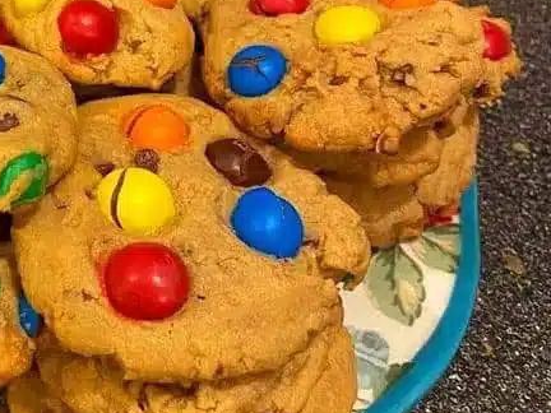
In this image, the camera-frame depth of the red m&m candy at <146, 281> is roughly 311 mm.
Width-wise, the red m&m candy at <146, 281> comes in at 17 mm.
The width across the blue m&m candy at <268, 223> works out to 15 mm.
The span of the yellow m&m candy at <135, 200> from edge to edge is 16 mm.
